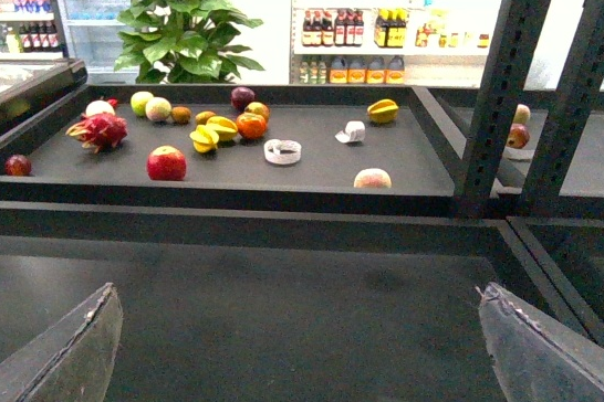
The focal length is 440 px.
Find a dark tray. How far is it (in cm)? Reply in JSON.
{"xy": [302, 332], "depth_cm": 65.2}
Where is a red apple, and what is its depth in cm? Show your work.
Pixel: (167, 161)
Edges: (147, 163), (186, 163)
Apparent size = 186 - 147 = 39 px
Actual size ~ 9.0 cm
Distance from the camera = focal length * actual size / apparent size = 440 * 9.0 / 39 = 101.5 cm
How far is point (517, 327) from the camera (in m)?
0.085
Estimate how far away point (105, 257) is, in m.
0.808
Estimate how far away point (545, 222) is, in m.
0.781
